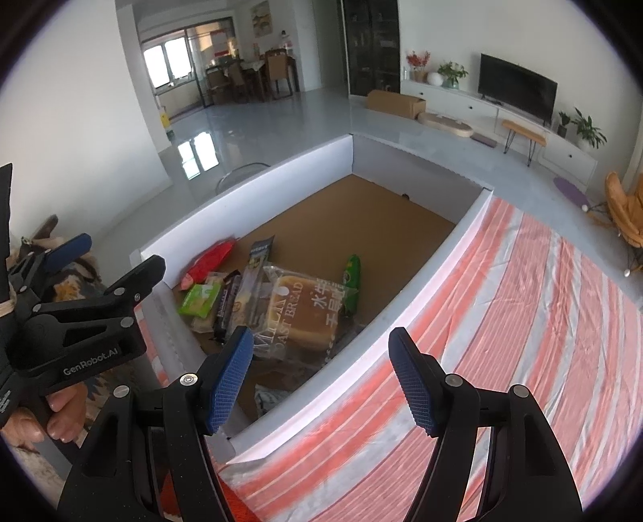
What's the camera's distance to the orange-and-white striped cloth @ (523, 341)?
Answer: 25.2 centimetres from the camera.
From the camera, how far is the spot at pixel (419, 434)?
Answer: The spot at pixel (419, 434) sits about 21.4 centimetres away.
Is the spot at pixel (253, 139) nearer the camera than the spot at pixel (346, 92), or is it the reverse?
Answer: Closer: the spot at pixel (253, 139)
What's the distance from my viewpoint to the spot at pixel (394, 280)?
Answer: 34.6 centimetres.
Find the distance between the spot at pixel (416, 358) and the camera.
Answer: The spot at pixel (416, 358) sits about 9.0 centimetres away.
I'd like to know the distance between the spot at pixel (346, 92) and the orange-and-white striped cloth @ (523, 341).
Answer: It comes to 398.6 centimetres.
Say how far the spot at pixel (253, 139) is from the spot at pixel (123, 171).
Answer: That's roughly 130.0 centimetres.
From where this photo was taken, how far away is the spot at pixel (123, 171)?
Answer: Looks like 138.0 centimetres.
